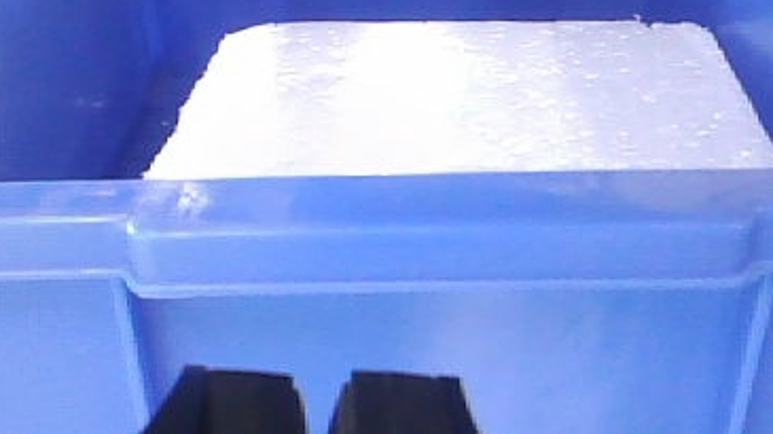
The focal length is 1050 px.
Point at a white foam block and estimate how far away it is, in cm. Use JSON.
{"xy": [318, 96], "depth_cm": 46.6}
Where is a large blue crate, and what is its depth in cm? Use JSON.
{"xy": [723, 367], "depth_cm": 23.7}
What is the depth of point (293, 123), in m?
0.443
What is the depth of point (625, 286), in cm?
20.4
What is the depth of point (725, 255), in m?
0.201
